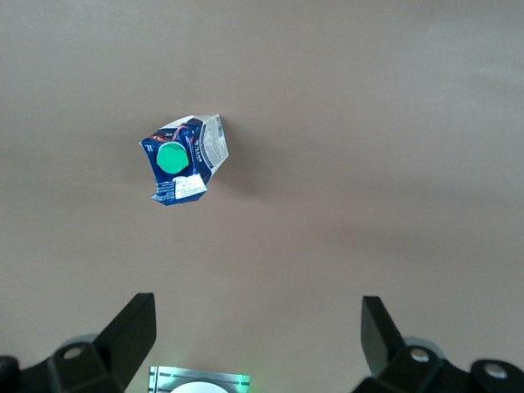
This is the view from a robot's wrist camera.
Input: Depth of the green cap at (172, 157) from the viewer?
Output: About 14.8 inches.
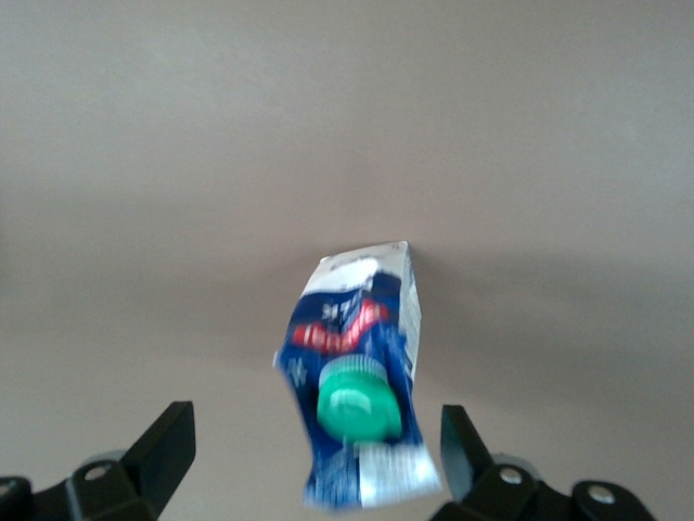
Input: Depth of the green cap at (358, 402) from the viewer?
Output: About 6.5 inches.
